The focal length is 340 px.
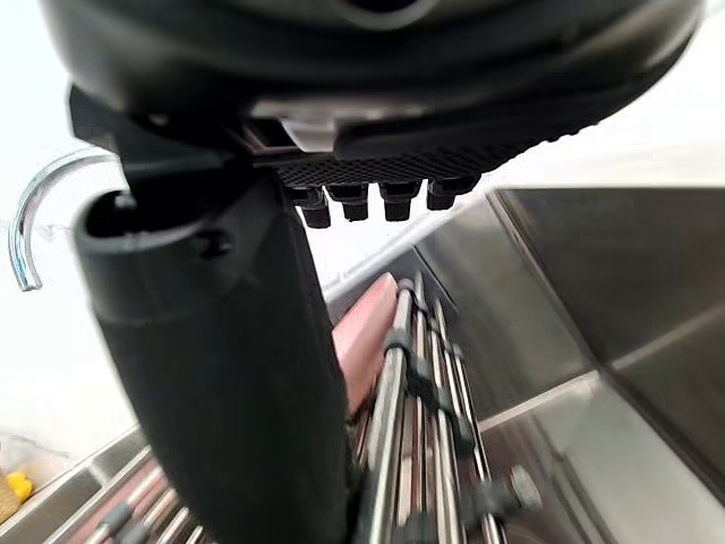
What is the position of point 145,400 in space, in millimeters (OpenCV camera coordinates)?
(-33, 18, 52)

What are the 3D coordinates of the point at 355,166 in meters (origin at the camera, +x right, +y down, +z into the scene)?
(-0.003, -0.025, 0.077)

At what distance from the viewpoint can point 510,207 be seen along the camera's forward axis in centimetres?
30.5

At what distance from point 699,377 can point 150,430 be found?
281mm

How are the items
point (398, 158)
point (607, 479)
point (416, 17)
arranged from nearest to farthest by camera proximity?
1. point (416, 17)
2. point (398, 158)
3. point (607, 479)

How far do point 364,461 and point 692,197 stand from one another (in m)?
0.183

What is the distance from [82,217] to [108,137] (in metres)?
0.014

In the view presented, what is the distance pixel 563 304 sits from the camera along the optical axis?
0.314 m

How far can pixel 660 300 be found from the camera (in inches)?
7.98

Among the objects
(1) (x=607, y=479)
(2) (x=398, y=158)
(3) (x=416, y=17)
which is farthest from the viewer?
(1) (x=607, y=479)

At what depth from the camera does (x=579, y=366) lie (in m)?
0.325

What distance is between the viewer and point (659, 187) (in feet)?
0.554

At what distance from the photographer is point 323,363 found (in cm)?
6.6

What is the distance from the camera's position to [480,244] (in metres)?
0.318

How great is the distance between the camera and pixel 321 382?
0.213 feet

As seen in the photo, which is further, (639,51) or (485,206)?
(485,206)

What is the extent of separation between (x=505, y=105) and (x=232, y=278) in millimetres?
49

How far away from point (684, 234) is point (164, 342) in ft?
0.721

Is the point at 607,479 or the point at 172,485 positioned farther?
the point at 607,479

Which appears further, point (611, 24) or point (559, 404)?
point (559, 404)

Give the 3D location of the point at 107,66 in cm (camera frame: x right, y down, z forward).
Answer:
(-3.4, -2.8, 4.5)

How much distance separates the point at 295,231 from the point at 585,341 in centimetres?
33.7

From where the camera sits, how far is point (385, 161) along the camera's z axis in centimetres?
7.7
